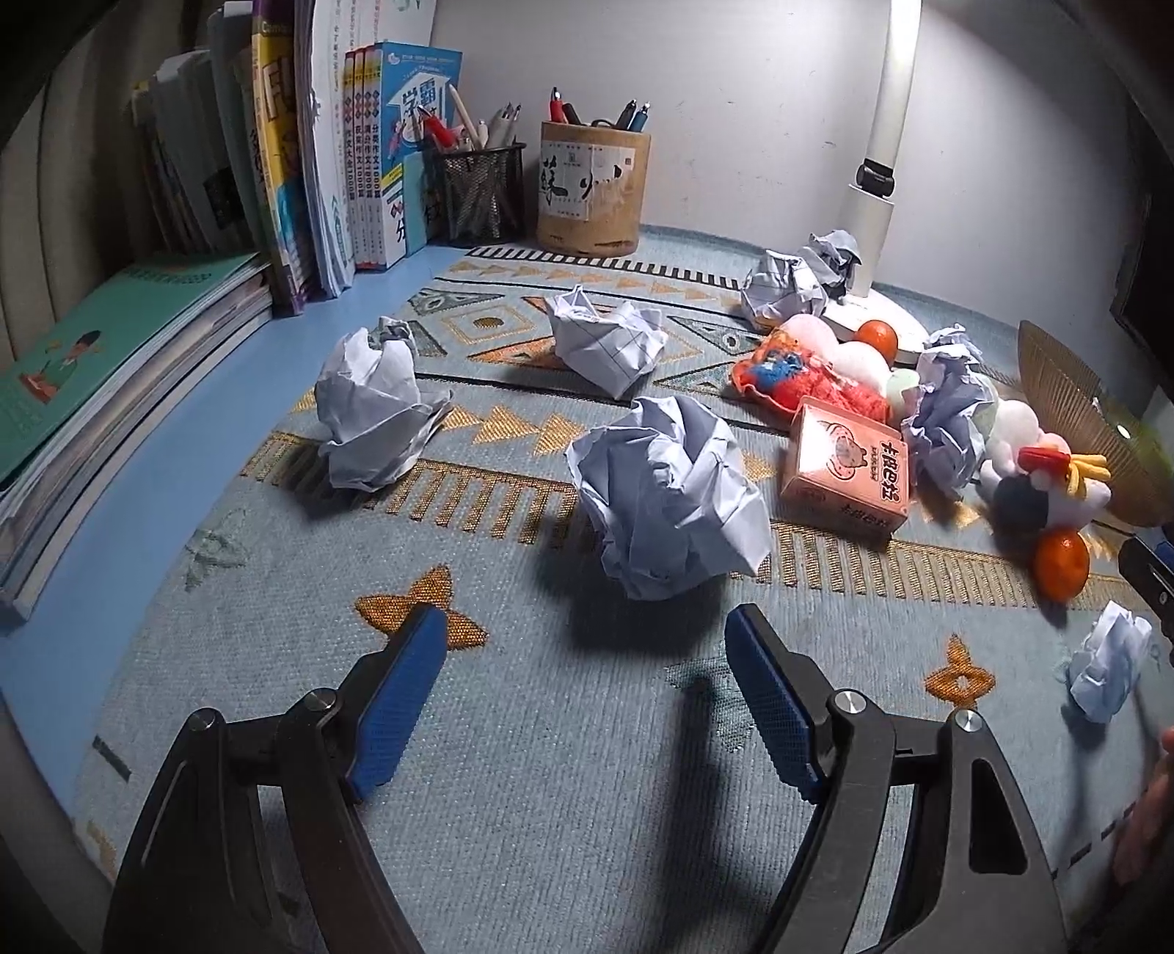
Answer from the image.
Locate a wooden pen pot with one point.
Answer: (591, 188)
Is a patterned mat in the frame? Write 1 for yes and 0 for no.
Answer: 1
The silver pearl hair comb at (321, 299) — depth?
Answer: silver pearl hair comb not found
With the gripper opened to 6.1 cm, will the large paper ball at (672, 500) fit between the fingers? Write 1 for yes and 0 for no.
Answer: 1
